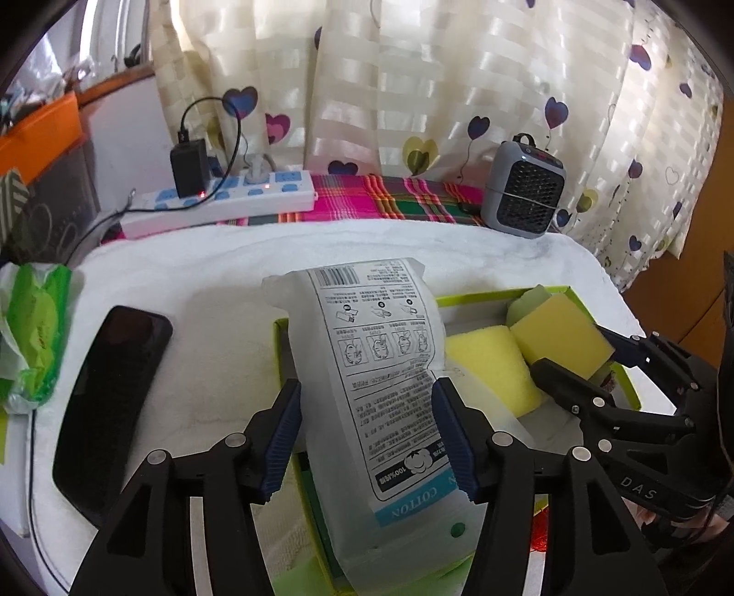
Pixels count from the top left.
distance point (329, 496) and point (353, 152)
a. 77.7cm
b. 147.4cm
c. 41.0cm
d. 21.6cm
c

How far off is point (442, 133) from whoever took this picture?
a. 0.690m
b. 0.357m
b

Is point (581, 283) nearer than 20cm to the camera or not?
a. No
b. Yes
a

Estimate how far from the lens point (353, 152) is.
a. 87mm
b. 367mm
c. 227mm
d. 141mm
b

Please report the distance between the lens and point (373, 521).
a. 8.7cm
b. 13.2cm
a

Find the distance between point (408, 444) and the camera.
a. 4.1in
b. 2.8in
a

